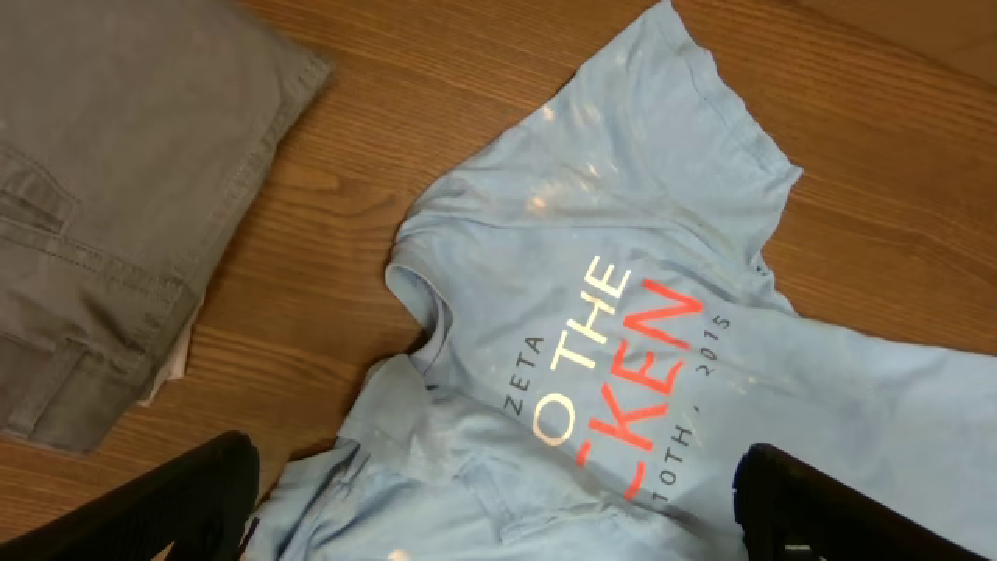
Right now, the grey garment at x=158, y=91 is 28.7 cm from the gripper tips.
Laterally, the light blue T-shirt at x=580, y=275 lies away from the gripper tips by 6.0 cm to the right.
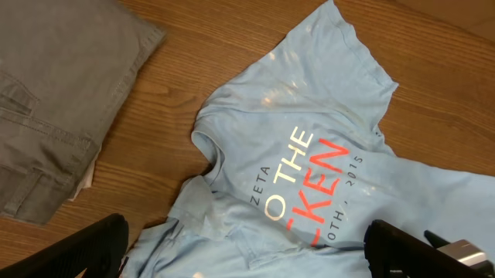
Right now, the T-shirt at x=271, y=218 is 29.9 cm from the gripper tips.
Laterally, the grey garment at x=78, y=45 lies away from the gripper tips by 18.4 cm to the left.
